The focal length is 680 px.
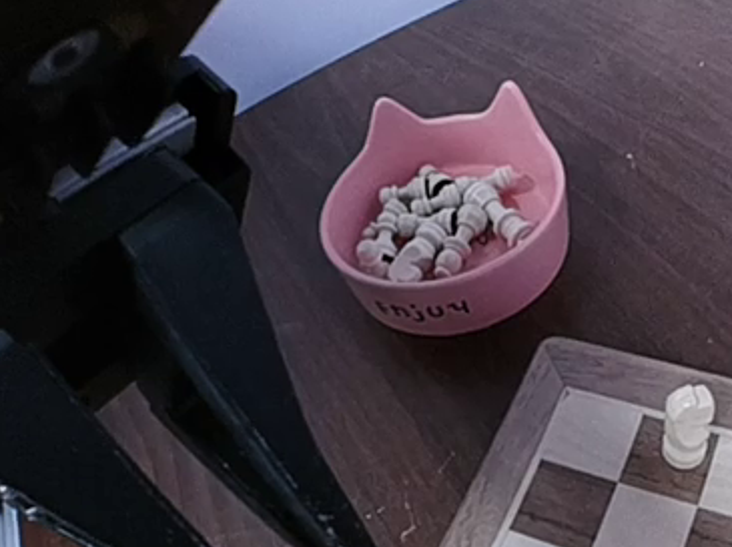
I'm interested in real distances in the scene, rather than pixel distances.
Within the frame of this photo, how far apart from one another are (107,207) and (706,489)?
0.209m

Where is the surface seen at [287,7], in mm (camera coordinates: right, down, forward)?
(-69, -231, 557)

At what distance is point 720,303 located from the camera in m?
0.284

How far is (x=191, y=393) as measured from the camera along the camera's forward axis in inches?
5.30

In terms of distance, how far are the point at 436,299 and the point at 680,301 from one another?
0.115m

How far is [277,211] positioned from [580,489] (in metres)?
0.282

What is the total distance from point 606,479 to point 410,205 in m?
0.190

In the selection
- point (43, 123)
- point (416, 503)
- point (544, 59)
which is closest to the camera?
point (43, 123)

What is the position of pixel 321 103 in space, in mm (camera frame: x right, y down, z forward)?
(-35, -133, 521)

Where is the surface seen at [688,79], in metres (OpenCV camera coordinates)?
(0.208, -0.131, 0.399)

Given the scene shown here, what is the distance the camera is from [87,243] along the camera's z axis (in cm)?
10.2

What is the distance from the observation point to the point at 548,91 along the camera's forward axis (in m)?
0.436

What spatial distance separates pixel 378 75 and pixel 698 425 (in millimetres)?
393

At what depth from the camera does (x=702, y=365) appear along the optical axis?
26.7cm

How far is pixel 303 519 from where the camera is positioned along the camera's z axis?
0.110 m

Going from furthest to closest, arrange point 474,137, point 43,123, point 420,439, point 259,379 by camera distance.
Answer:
point 474,137
point 420,439
point 259,379
point 43,123

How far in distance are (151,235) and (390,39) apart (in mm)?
496

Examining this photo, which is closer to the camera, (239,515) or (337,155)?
(239,515)

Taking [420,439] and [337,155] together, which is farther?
[337,155]

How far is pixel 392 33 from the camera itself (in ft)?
1.863

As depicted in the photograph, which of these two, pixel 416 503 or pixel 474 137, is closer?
pixel 416 503

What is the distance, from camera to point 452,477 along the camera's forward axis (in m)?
0.275

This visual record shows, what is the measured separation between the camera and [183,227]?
10.8 centimetres
